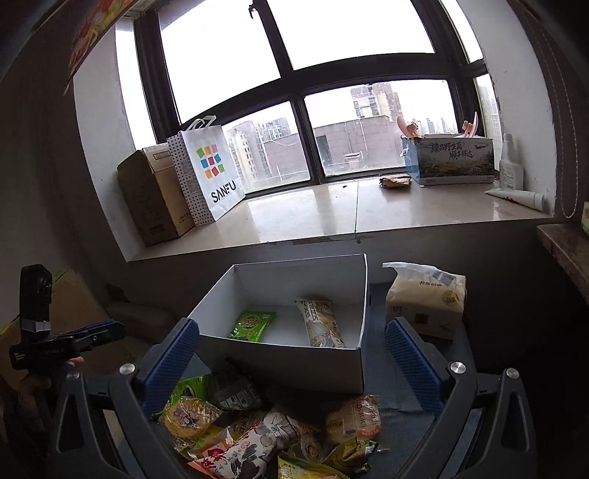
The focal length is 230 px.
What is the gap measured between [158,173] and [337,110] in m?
0.772

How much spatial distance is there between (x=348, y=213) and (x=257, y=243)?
243mm

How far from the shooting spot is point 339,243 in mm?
477

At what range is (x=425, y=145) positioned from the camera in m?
0.547

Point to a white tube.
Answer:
(515, 196)

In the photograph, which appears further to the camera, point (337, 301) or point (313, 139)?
point (313, 139)

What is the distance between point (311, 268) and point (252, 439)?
31.8 centimetres

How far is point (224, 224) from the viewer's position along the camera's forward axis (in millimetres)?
788

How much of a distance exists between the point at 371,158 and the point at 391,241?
0.609 meters

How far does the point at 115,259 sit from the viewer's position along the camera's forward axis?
2.719 feet

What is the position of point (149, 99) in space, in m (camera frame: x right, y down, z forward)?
(-0.798, -0.881, 0.869)

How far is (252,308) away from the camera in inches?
20.69

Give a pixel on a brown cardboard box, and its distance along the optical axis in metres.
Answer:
[154,195], 0.749 metres

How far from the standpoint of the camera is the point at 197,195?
84.8 cm

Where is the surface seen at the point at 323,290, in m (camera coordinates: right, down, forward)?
(0.067, 0.070, 0.451)

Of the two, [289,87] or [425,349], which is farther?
[289,87]

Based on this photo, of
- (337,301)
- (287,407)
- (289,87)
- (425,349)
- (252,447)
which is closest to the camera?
(425,349)

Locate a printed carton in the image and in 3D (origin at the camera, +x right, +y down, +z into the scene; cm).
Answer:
(453,160), at (51.8, -30.1, 53.5)

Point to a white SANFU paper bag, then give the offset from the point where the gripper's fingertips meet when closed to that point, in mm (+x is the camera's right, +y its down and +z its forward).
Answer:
(208, 169), offset (-346, -398, 734)

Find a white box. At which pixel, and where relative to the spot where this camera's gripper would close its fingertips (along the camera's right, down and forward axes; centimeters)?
(295,365), offset (0.5, 10.9, 14.7)

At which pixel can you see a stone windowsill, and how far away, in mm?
(405,213), 477 mm

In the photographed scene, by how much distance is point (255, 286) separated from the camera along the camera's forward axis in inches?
19.83

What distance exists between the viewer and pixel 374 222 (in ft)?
1.558
